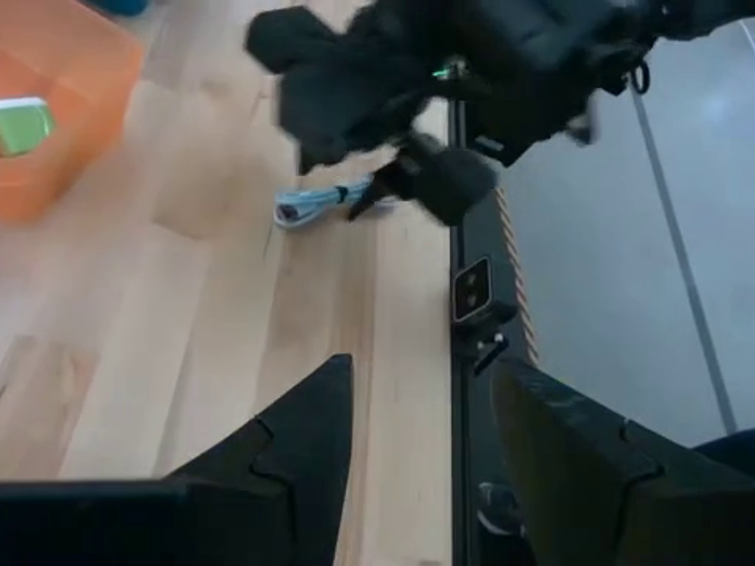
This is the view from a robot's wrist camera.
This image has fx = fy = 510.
Lining my fingers up with the orange bin at (25, 47) takes a sideways move of 25.5 cm left.
The depth of the orange bin at (25, 47) is 34.8 cm.
The tool-frame vertical offset from the gripper line to the orange bin at (25, 47) comes out to 9.3 cm up.
